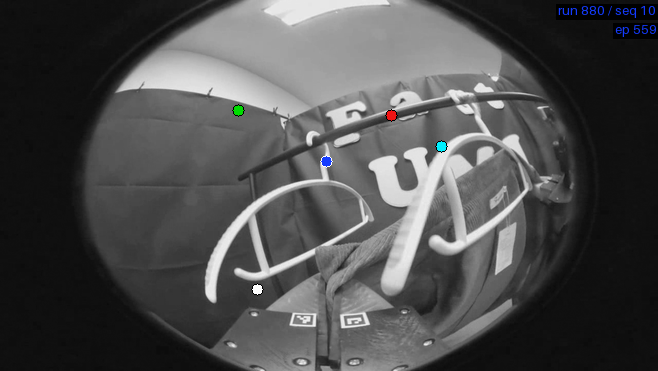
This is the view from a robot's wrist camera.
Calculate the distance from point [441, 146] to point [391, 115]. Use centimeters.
about 69.2 cm
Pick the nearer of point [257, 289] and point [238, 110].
point [257, 289]
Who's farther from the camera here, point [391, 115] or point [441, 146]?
point [441, 146]
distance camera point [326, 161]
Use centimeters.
about 26.6 cm
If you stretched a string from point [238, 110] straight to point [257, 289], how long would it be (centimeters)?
about 120.1 cm
